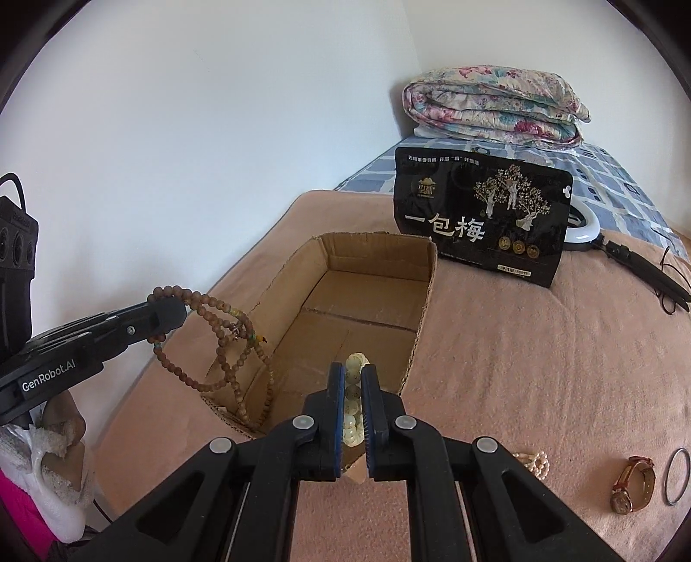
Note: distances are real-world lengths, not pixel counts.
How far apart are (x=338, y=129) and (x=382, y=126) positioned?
0.939ft

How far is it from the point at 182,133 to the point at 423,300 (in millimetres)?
458

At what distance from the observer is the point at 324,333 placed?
12.13 inches

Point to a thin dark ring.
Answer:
(678,476)

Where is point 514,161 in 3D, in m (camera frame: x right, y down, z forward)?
(0.186, -0.156, 0.224)

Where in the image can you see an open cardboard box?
[426, 277]

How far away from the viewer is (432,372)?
245mm

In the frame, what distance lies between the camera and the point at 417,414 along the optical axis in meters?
0.219

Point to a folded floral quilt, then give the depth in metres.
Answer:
(492,104), 0.656 metres

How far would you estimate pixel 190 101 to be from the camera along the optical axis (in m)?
0.296

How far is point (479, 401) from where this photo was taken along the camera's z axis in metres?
0.210

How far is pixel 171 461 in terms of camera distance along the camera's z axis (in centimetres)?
22.2

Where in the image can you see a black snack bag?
[480, 216]

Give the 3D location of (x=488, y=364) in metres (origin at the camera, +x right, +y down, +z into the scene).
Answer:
(0.140, 0.063, 0.233)

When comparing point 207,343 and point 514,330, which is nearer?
point 514,330

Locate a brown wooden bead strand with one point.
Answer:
[225, 337]

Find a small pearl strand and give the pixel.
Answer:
[534, 463]

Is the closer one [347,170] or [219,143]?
[219,143]

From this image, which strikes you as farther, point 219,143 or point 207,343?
point 219,143

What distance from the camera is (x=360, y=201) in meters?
0.520

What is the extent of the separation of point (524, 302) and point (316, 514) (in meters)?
0.315

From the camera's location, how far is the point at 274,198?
528 millimetres

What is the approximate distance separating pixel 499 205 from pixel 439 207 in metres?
0.080
